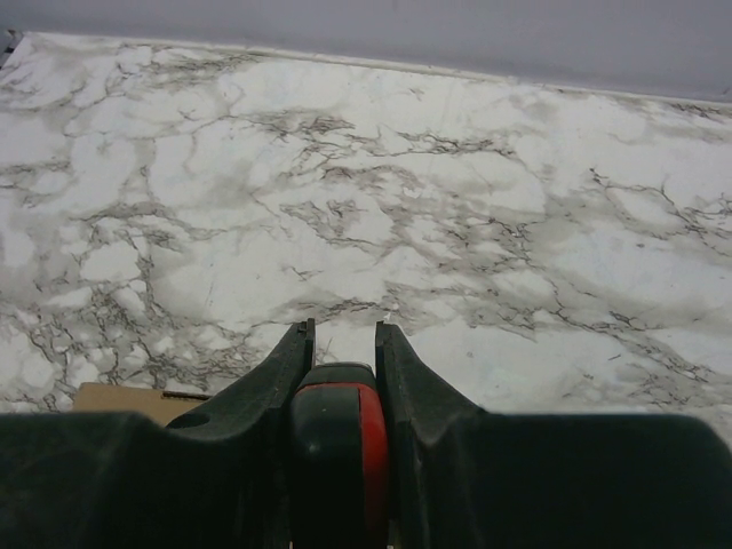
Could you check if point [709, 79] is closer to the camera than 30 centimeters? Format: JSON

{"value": false}

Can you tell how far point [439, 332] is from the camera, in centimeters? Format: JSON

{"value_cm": 32.7}

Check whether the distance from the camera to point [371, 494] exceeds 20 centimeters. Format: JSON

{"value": false}

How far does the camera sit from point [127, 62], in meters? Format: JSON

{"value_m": 0.486}

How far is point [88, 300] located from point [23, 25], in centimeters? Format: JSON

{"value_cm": 40.9}

